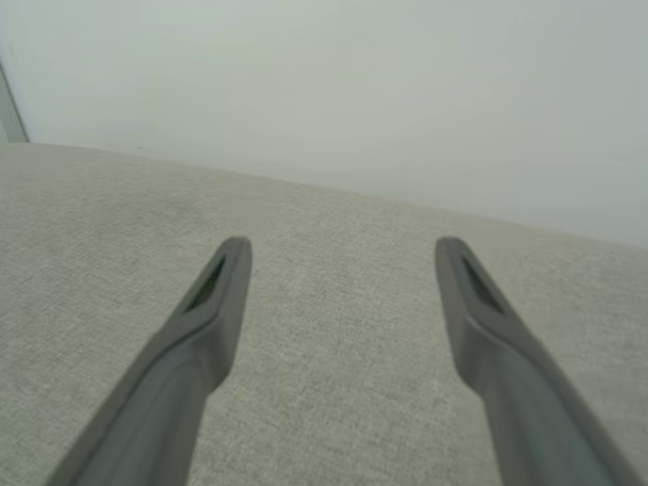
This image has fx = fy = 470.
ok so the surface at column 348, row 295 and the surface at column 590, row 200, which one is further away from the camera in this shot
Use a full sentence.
Of the surface at column 348, row 295 and the surface at column 590, row 200, the more remote from the camera is the surface at column 590, row 200.
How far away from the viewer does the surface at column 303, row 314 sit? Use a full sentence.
The image puts the surface at column 303, row 314 at a depth of 9.8in.
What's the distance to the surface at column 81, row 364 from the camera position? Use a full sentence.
The camera depth at the surface at column 81, row 364 is 8.7in.
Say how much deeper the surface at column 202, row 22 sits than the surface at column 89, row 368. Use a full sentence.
In this image, the surface at column 202, row 22 is behind the surface at column 89, row 368 by roughly 13.9in.
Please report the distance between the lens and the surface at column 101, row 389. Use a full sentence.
From the viewpoint of this photo, the surface at column 101, row 389 is 8.2in away.
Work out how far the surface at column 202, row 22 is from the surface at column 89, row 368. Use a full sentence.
The surface at column 202, row 22 and the surface at column 89, row 368 are 19.3in apart.
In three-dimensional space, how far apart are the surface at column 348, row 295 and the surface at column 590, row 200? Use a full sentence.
The surface at column 348, row 295 and the surface at column 590, row 200 are 13.4in apart.
